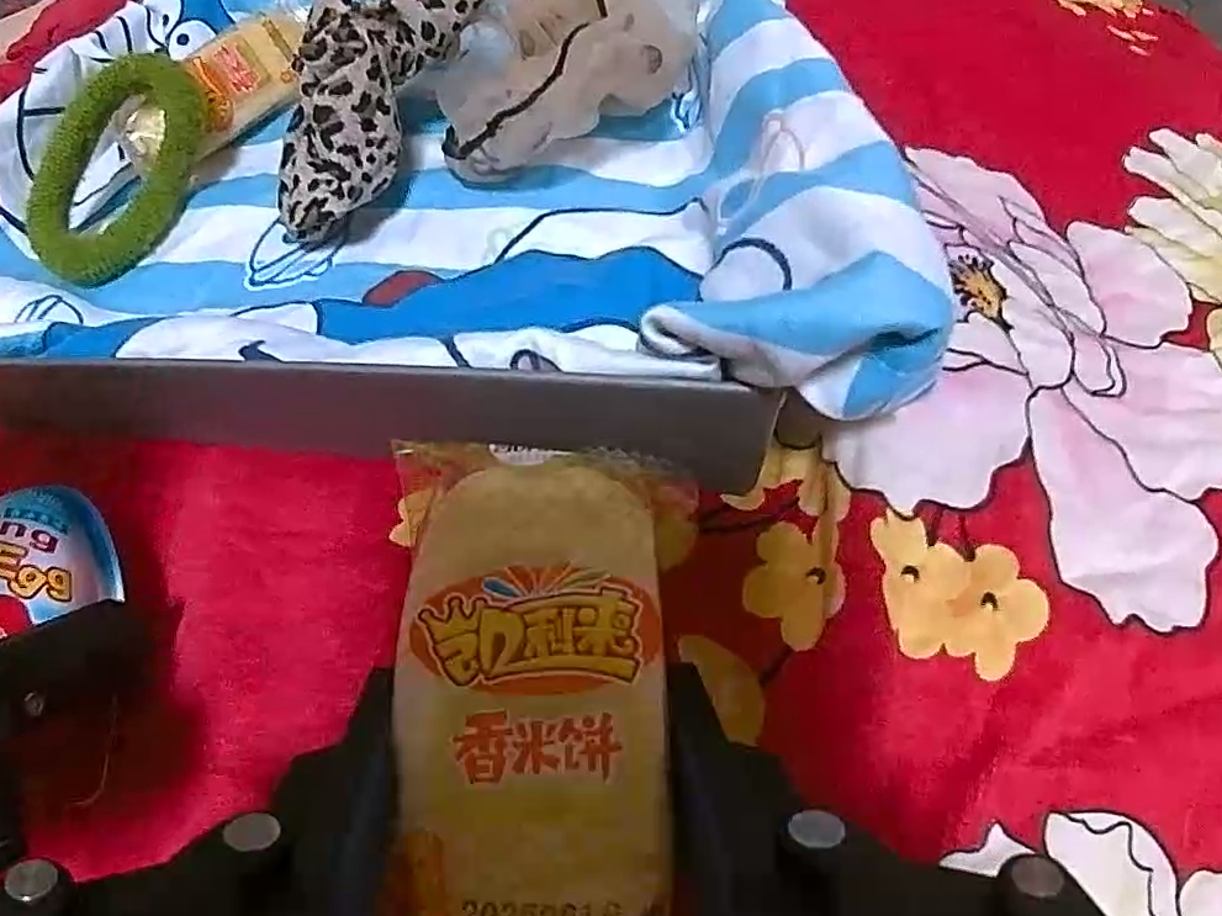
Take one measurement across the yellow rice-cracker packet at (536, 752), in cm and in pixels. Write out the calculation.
Physical size: about 3.8 cm
Opposite edges: (397, 747), (665, 758)
Size in pixels = sqrt((665 - 397)^2 + (758 - 747)^2) = 268 px
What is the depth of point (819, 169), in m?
0.141
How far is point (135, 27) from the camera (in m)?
0.277
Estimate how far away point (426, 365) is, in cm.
14.8
